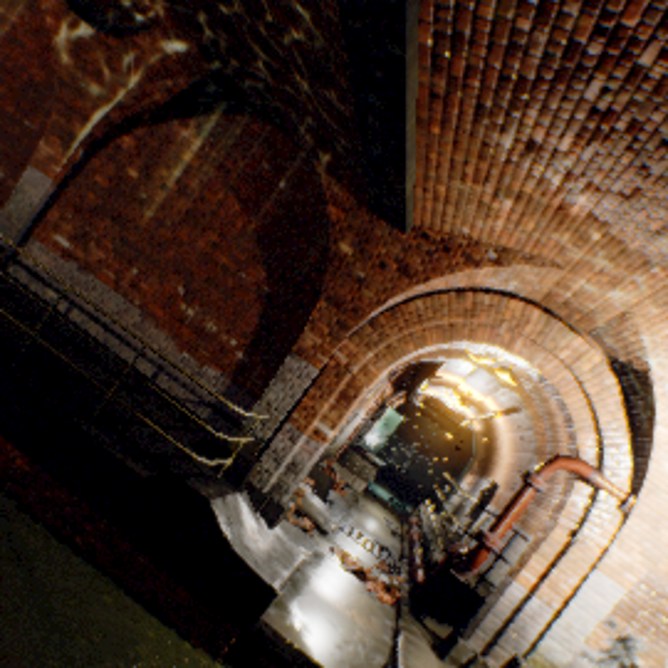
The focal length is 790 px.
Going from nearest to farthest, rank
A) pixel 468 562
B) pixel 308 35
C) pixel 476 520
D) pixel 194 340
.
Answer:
1. pixel 308 35
2. pixel 468 562
3. pixel 194 340
4. pixel 476 520

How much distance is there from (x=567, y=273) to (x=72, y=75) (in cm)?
759

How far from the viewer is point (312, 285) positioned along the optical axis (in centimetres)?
1164

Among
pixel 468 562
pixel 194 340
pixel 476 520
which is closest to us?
pixel 468 562

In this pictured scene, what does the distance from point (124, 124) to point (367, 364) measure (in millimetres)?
5219

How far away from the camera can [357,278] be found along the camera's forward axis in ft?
36.4

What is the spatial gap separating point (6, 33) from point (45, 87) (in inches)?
45.3

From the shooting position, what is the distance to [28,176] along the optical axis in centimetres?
1203

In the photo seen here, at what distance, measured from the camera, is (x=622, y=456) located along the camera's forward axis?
1082 cm

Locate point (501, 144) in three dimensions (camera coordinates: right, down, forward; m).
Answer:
(1.32, -1.51, 6.92)

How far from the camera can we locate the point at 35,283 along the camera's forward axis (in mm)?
12018

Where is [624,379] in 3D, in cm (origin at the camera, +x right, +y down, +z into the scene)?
(375, 67, 1088)

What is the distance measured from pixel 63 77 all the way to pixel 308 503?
8.90 meters

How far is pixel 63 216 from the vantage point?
39.8 feet

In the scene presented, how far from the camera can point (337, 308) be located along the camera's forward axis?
1123 cm

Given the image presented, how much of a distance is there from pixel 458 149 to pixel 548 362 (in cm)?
471

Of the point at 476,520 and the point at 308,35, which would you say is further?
the point at 476,520

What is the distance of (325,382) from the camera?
11.3m

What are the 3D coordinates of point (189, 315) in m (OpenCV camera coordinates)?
(-2.22, -0.23, 11.74)

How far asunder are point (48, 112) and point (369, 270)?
5.74m

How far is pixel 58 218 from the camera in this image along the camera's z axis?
1212 centimetres

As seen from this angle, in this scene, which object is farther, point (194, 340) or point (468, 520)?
point (468, 520)
